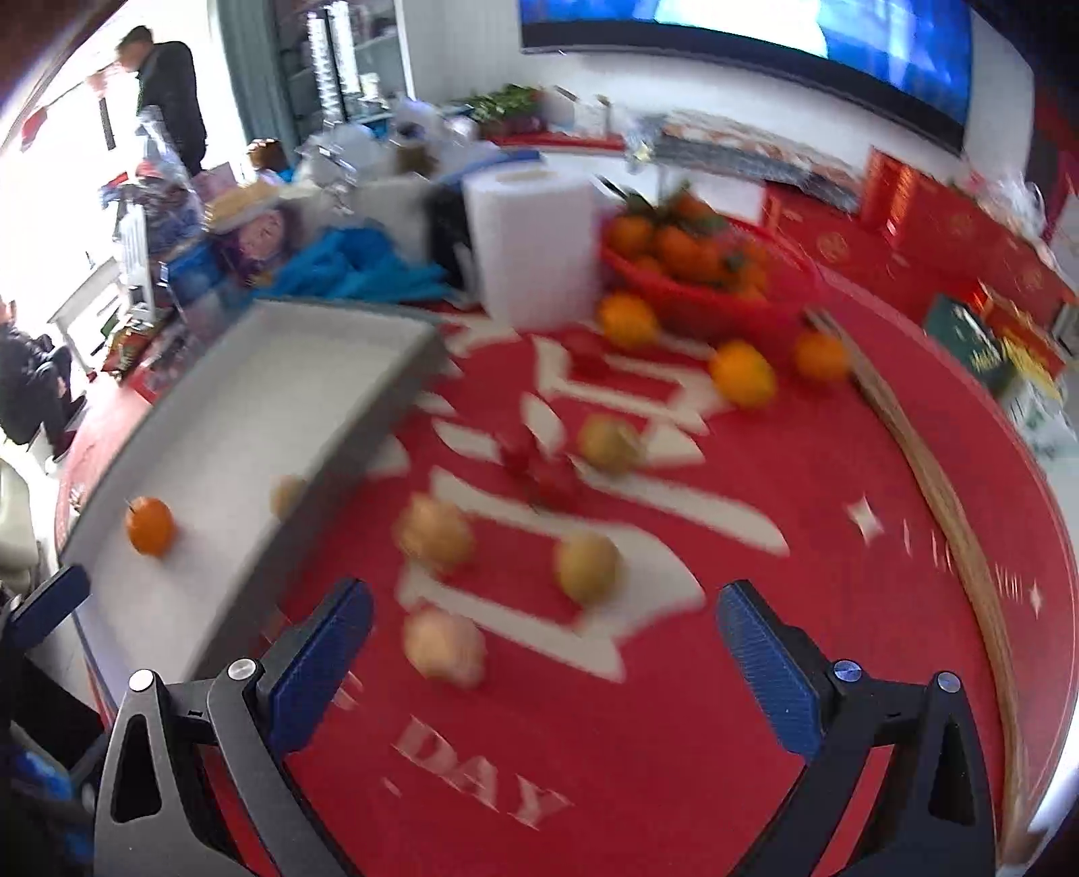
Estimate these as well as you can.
The real width of the tan round fruit at column 586, row 558 is roughly 2.4 cm.
A string stretched from the paper roll at column 533, row 223 to the tan round fruit at column 586, row 558 would measure 18.3 cm.
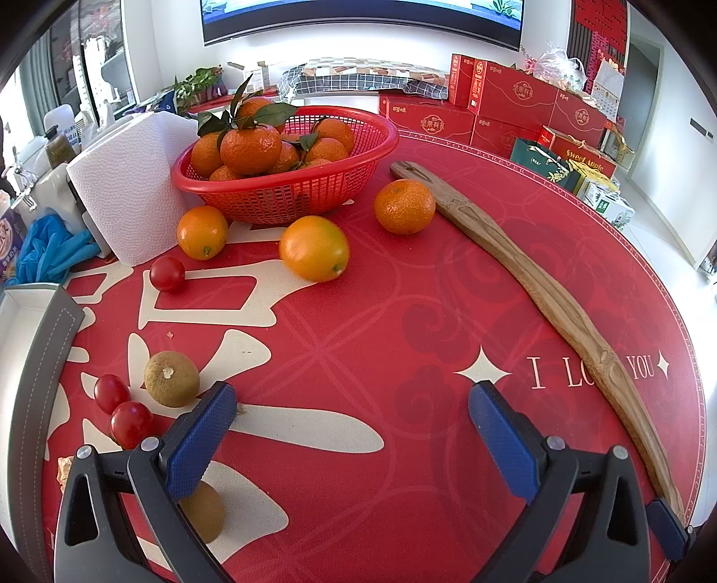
A string stretched from the tan round fruit at column 170, row 373 to the wooden paddle at column 554, row 300 would measure 20.1 cm.
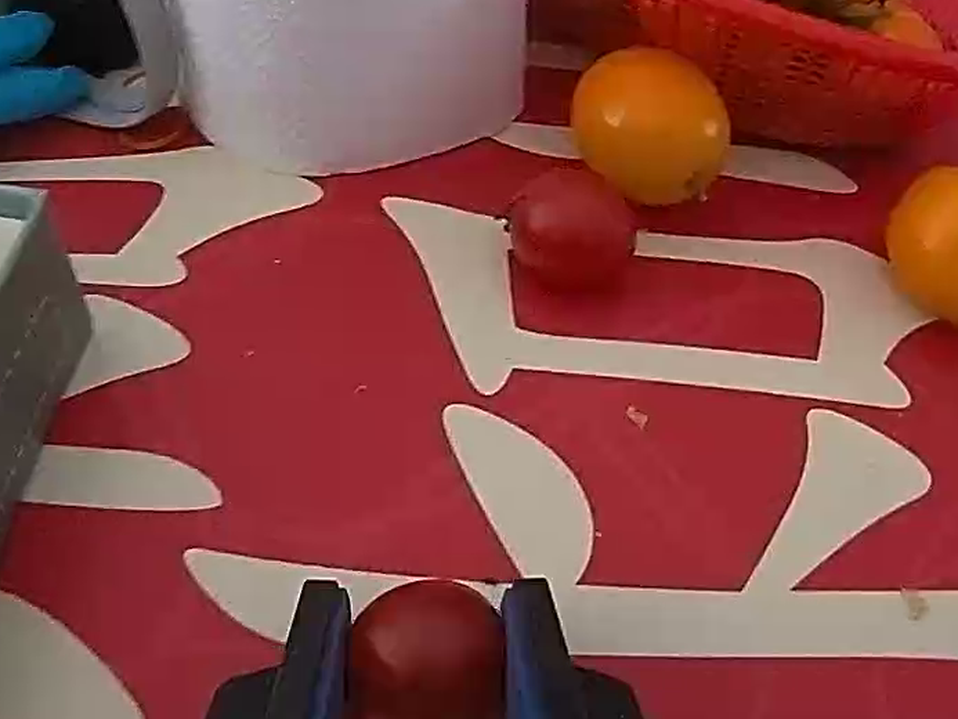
A string stretched from the small red tomato at column 429, row 639 to the tangerine at column 651, row 127 would measure 11.3 cm.
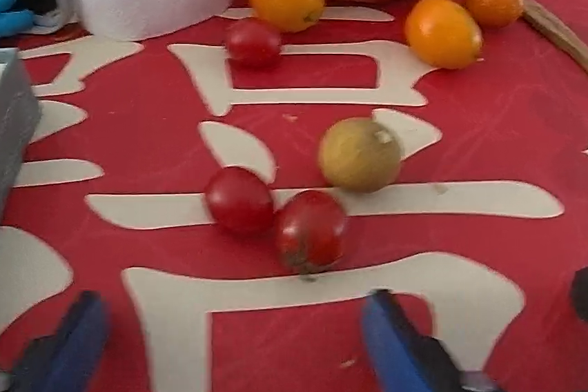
A string stretched from the red cherry tomato at column 253, row 45 to the tangerine at column 442, row 32 would measure 8.5 cm.
